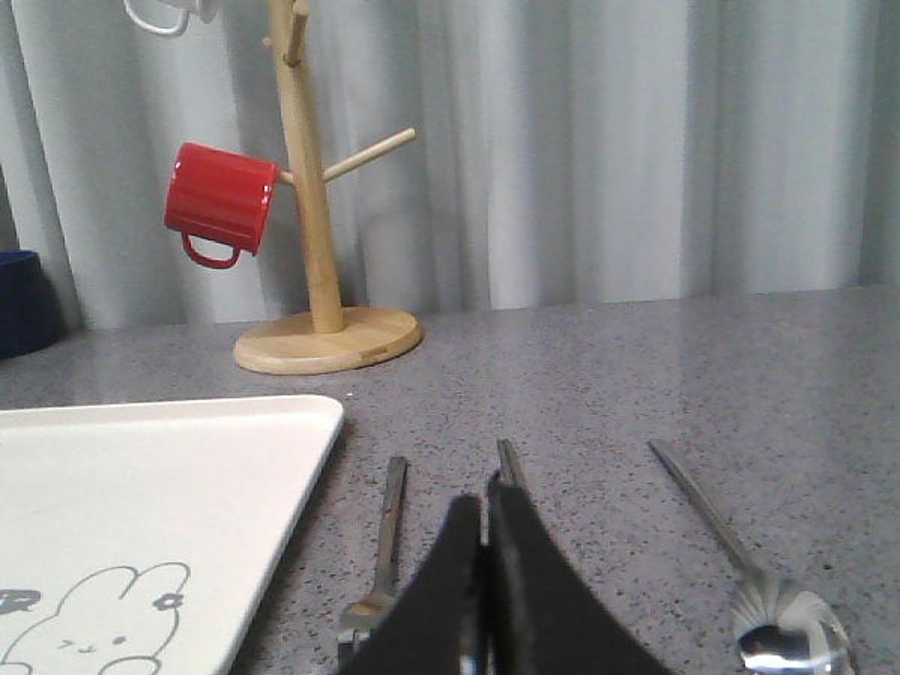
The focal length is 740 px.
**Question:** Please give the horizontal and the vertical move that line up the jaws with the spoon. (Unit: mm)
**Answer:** right 100, then down 105

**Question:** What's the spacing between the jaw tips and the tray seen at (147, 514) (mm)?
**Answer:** 296

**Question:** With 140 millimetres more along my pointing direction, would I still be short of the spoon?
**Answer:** no

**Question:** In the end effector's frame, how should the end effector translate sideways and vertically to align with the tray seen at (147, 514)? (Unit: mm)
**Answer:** left 163, then down 132

